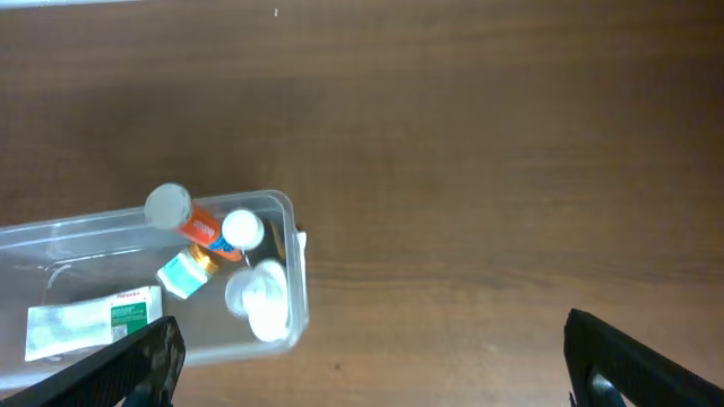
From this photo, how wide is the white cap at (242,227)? About 3.2 cm
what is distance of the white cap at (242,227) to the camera About 28.9 cm
